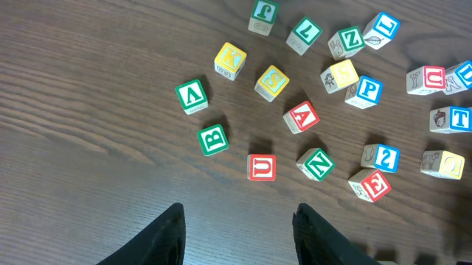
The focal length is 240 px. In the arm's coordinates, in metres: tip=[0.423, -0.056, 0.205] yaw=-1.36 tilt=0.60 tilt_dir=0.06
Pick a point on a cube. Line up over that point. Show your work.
Cube: pixel (230, 59)
Spot straight below the gripper: (220, 181)
Gap right in the image ≈ 0.009 m
Gap up in the image ≈ 0.148 m
Image right, in the arm's axes = (cos(yaw), sin(yaw)) = (cos(-1.36), sin(-1.36)) = (0.209, -0.978)
Image up, in the arm's axes = (-sin(yaw), cos(yaw)) = (0.978, 0.209)
Move = gap right × image right + gap up × image up = 0.009 × (0.209, -0.978) + 0.148 × (0.978, 0.209) = (0.147, 0.022) m
Target = tip + move = (0.423, -0.056) + (0.147, 0.022) = (0.570, -0.034) m
Distance to move = √(0.147² + 0.022²) = 0.149 m
Already lined up (within 0.02 m)? 0.149 ≥ 0.02, so no
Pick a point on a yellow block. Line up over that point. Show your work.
Yellow block: pixel (274, 80)
Spot straight below the gripper: (220, 181)
Gap right in the image ≈ 0.063 m
Gap up in the image ≈ 0.124 m
Image right, in the arm's axes = (cos(yaw), sin(yaw)) = (cos(-1.36), sin(-1.36)) = (0.209, -0.978)
Image up, in the arm's axes = (-sin(yaw), cos(yaw)) = (0.978, 0.209)
Move = gap right × image right + gap up × image up = 0.063 × (0.209, -0.978) + 0.124 × (0.978, 0.209) = (0.134, -0.036) m
Target = tip + move = (0.423, -0.056) + (0.134, -0.036) = (0.557, -0.092) m
Distance to move = √(0.134² + (-0.036)²) = 0.139 m
Already lined up (within 0.02 m)? 0.139 ≥ 0.02, so no
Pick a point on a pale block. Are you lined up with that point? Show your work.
Pale block: pixel (426, 77)
Spot straight below the gripper: (220, 181)
Gap right in the image ≈ 0.265 m
Gap up in the image ≈ 0.136 m
Image right, in the arm's axes = (cos(yaw), sin(yaw)) = (cos(-1.36), sin(-1.36)) = (0.209, -0.978)
Image up, in the arm's axes = (-sin(yaw), cos(yaw)) = (0.978, 0.209)
Move = gap right × image right + gap up × image up = 0.265 × (0.209, -0.978) + 0.136 × (0.978, 0.209) = (0.188, -0.231) m
Target = tip + move = (0.423, -0.056) + (0.188, -0.231) = (0.611, -0.287) m
Distance to move = √(0.188² + (-0.231)²) = 0.298 m
Lined up (within 0.02 m)? 0.298 ≥ 0.02, so no
